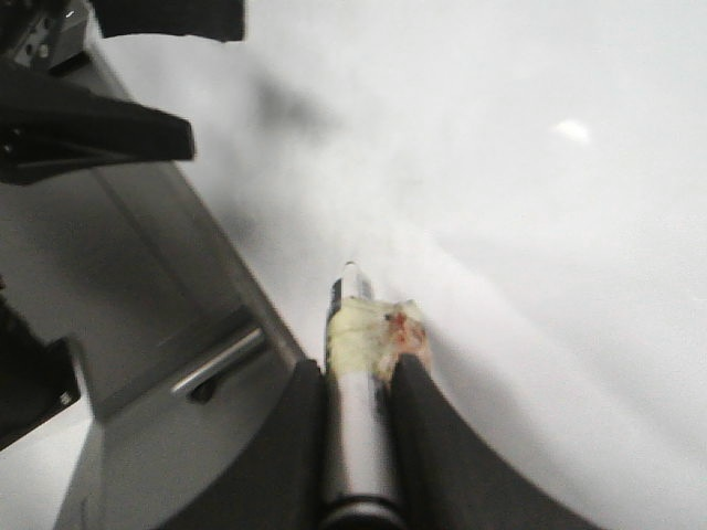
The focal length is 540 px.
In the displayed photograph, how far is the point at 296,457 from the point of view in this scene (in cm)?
7.7

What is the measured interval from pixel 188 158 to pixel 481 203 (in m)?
0.121

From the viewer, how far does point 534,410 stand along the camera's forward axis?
0.211m

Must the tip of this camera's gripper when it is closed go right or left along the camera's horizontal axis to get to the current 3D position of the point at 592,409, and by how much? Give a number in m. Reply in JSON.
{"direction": "right", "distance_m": 0.082}

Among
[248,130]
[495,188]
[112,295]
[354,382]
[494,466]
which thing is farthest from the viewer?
[112,295]

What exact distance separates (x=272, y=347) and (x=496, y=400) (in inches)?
6.78

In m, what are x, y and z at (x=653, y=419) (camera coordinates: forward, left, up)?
(0.176, -0.096, -0.054)

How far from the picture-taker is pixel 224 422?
4.624 feet

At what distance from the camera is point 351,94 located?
1.001 feet

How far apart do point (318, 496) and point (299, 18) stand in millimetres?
329

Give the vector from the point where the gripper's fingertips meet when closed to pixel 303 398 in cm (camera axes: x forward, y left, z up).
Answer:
(-2.3, 1.0, 0.7)

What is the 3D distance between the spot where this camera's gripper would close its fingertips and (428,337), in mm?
141

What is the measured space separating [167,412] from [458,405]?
140.6 centimetres

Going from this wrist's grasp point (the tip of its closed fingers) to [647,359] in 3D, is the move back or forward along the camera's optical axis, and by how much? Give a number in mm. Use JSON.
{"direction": "forward", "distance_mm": 60}

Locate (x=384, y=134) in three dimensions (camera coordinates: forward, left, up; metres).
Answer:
(0.280, -0.014, 0.062)

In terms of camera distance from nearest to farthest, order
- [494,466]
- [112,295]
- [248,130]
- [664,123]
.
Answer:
[494,466] < [664,123] < [248,130] < [112,295]

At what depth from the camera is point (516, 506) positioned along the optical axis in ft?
0.210

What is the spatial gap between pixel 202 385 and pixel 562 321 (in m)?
1.405

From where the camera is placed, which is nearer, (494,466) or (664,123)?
(494,466)

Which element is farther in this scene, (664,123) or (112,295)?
(112,295)

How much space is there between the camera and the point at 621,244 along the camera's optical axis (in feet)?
0.605

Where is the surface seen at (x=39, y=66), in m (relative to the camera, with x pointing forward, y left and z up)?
(0.204, 0.119, 0.070)

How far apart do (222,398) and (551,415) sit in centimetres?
136.5

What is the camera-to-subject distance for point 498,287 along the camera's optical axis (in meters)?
0.223

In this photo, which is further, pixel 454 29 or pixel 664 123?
pixel 454 29

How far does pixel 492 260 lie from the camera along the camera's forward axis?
22.6 cm

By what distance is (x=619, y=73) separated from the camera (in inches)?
7.31
